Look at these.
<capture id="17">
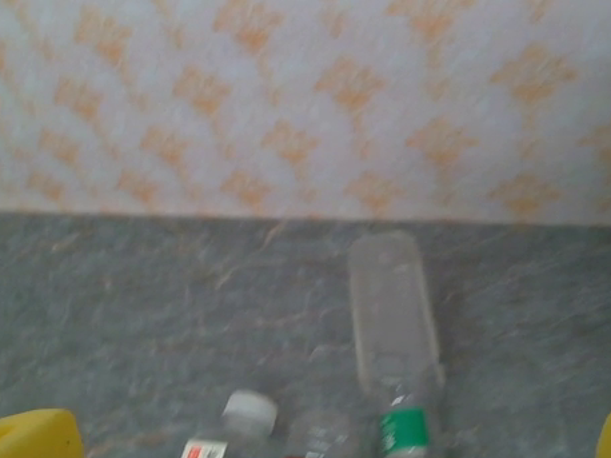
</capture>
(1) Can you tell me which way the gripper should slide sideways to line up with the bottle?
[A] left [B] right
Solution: [B]
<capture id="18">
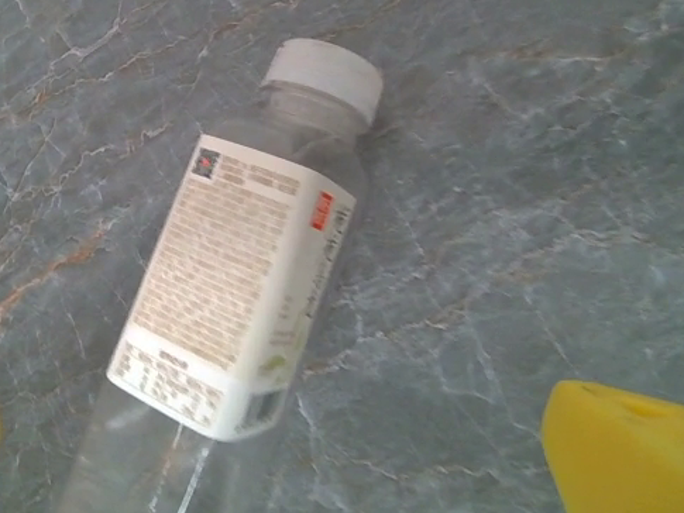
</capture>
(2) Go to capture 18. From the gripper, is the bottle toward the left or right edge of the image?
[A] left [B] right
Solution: [A]
